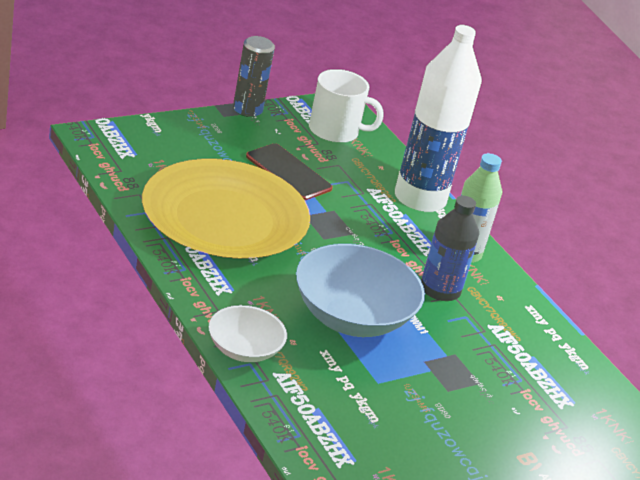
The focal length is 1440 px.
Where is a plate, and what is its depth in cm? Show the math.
Position in the image: (226, 208)
Opposite edges: (143, 191), (308, 224)
Apparent span = sqrt((308 - 143)**2 + (224 - 191)**2) = 168 px
Real span ~ 25.8 cm
Depth = focal length * real span / apparent span = 1440 * 25.8 / 168 = 221.1 cm
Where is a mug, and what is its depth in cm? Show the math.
Position in the image: (341, 106)
Opposite edges: (341, 141), (355, 74)
Apparent span = sqrt((355 - 341)**2 + (141 - 74)**2) = 68 px
Real span ~ 12.1 cm
Depth = focal length * real span / apparent span = 1440 * 12.1 / 68 = 256.2 cm
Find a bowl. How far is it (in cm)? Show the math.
Position in the image: (247, 333)
Opposite edges: (210, 334), (286, 334)
Apparent span = 286 - 210 = 76 px
Real span ~ 10.5 cm
Depth = focal length * real span / apparent span = 1440 * 10.5 / 76 = 198.9 cm
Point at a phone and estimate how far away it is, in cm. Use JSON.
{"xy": [289, 170], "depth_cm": 236.4}
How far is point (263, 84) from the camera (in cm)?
245.8
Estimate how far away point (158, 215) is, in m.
2.181
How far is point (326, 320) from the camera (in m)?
2.009
